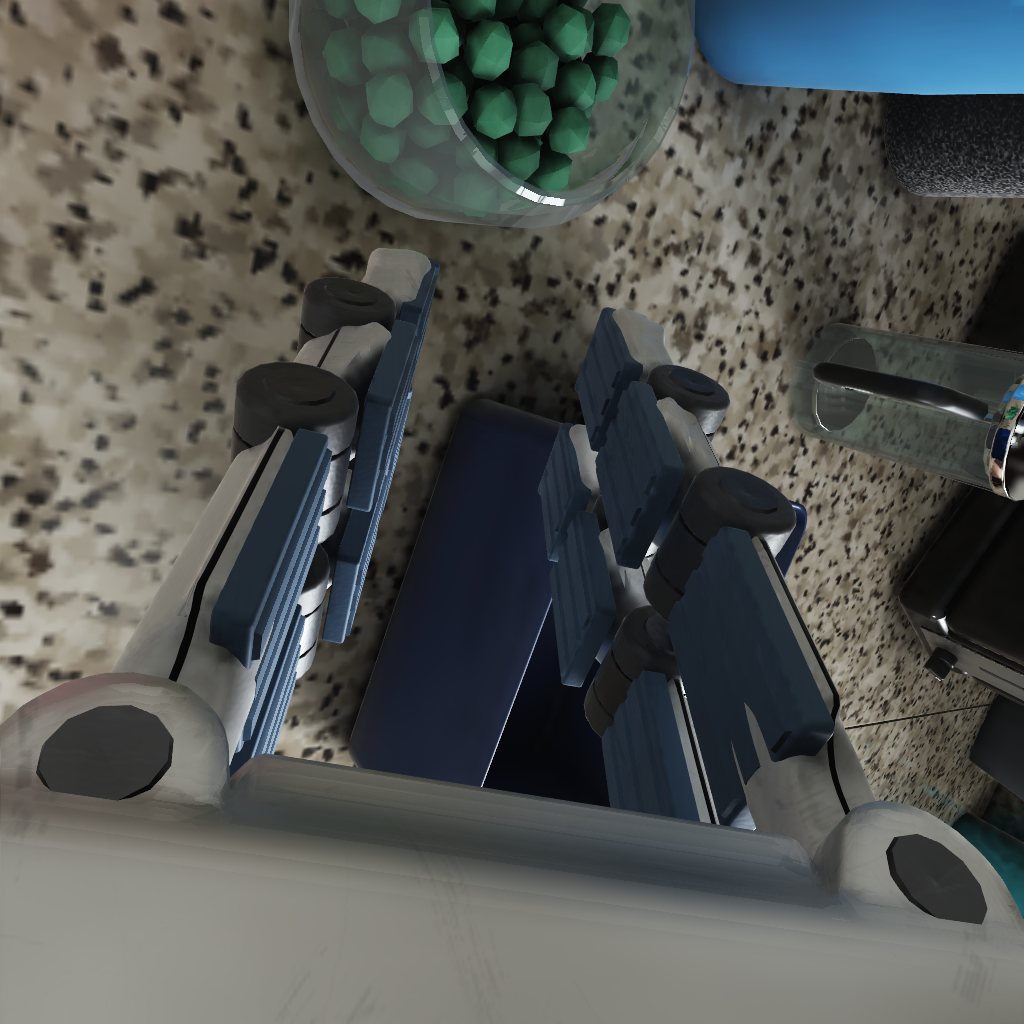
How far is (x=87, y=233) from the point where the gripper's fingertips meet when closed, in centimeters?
23.6

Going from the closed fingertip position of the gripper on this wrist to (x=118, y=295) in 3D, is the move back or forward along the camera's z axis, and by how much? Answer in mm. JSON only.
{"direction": "forward", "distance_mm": 157}

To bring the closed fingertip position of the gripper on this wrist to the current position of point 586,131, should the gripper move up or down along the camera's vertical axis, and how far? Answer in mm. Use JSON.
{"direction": "up", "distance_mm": 144}

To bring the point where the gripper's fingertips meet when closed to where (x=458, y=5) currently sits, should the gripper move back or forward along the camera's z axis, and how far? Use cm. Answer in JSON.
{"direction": "forward", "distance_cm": 13.5}

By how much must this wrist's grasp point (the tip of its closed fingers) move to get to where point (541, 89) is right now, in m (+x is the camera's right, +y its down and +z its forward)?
(0.016, -0.154, 0.152)

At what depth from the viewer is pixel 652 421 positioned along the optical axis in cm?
11.5

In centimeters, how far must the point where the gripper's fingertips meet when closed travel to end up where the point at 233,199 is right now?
23.5

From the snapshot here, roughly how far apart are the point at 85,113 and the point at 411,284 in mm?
232

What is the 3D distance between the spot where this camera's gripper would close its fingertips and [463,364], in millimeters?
267

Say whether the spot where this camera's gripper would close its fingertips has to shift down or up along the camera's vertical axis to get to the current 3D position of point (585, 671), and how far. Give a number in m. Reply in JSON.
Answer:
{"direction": "down", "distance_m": 0.043}

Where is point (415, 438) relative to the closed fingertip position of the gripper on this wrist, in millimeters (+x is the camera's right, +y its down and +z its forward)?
(-48, -24, 257)

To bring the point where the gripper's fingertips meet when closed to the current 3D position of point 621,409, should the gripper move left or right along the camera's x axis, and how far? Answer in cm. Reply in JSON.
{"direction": "right", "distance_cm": 2.2}

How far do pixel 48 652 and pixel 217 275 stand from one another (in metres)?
0.185

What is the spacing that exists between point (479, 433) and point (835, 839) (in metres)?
0.339

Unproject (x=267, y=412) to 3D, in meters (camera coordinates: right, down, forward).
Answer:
(-0.029, -0.012, 0.087)

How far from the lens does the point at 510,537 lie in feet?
1.160

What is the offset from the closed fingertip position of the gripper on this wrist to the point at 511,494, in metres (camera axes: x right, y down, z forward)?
(0.004, 0.008, 0.211)

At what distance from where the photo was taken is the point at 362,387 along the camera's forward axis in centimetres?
11.0

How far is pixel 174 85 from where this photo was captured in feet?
0.957

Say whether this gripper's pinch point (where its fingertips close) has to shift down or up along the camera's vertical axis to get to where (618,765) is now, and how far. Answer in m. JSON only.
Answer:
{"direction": "down", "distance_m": 0.054}
